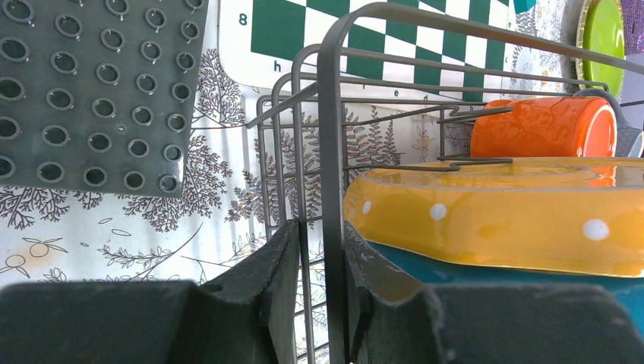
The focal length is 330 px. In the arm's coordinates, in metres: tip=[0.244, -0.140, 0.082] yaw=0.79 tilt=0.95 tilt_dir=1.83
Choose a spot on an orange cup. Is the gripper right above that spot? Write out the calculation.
Orange cup: pixel (553, 127)
Going straight down, the gripper lands at: (253, 205)
Error right in the image ≈ 0.209 m
Error up in the image ≈ 0.055 m
Image right, in the arm's axes = (cos(yaw), sin(yaw)) = (cos(0.79), sin(0.79)) = (0.704, 0.710)
Image up, in the arm's axes = (-sin(yaw), cos(yaw)) = (-0.710, 0.704)
Move = error right · image right + error up · image up = 0.209 · (0.704, 0.710) + 0.055 · (-0.710, 0.704) = (0.108, 0.187) m
New position = tip + move = (0.244, -0.140) + (0.108, 0.187) = (0.352, 0.047) m
Length of the move = √(0.108² + 0.187²) = 0.216 m
Lined up (within 0.02 m)? 0.216 ≥ 0.02, so no
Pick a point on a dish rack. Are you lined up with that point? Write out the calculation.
Dish rack: pixel (334, 171)
Going straight down, the gripper lands at: (253, 205)
Error right in the image ≈ -0.020 m, after correcting for the viewing angle (in raw pixels, the point is right of the landing spot)
Error up in the image ≈ 0.028 m
Image right, in the arm's axes = (cos(yaw), sin(yaw)) = (cos(0.79), sin(0.79)) = (0.704, 0.710)
Image up, in the arm's axes = (-sin(yaw), cos(yaw)) = (-0.710, 0.704)
Move = error right · image right + error up · image up = -0.020 · (0.704, 0.710) + 0.028 · (-0.710, 0.704) = (-0.034, 0.006) m
New position = tip + move = (0.244, -0.140) + (-0.034, 0.006) = (0.210, -0.134) m
Length of the move = √((-0.034)² + 0.006²) = 0.035 m
Lined up (within 0.02 m)? 0.035 ≥ 0.02, so no
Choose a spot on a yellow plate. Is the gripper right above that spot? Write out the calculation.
Yellow plate: pixel (544, 214)
Going straight down, the gripper lands at: (253, 205)
Error right in the image ≈ 0.041 m
Error up in the image ≈ 0.013 m, after correcting for the viewing angle (in raw pixels, the point is below the landing spot)
Image right, in the arm's axes = (cos(yaw), sin(yaw)) = (cos(0.79), sin(0.79)) = (0.704, 0.710)
Image up, in the arm's axes = (-sin(yaw), cos(yaw)) = (-0.710, 0.704)
Move = error right · image right + error up · image up = 0.041 · (0.704, 0.710) + 0.013 · (-0.710, 0.704) = (0.020, 0.038) m
New position = tip + move = (0.244, -0.140) + (0.020, 0.038) = (0.264, -0.102) m
Length of the move = √(0.020² + 0.038²) = 0.043 m
Lined up (within 0.02 m)? 0.043 ≥ 0.02, so no
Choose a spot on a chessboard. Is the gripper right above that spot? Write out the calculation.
Chessboard: pixel (269, 28)
Going straight down, the gripper lands at: (253, 205)
Error right in the image ≈ 0.010 m
Error up in the image ≈ 0.112 m
Image right, in the arm's axes = (cos(yaw), sin(yaw)) = (cos(0.79), sin(0.79)) = (0.704, 0.710)
Image up, in the arm's axes = (-sin(yaw), cos(yaw)) = (-0.710, 0.704)
Move = error right · image right + error up · image up = 0.010 · (0.704, 0.710) + 0.112 · (-0.710, 0.704) = (-0.072, 0.086) m
New position = tip + move = (0.244, -0.140) + (-0.072, 0.086) = (0.172, -0.054) m
Length of the move = √((-0.072)² + 0.086²) = 0.112 m
Lined up (within 0.02 m)? 0.112 ≥ 0.02, so no
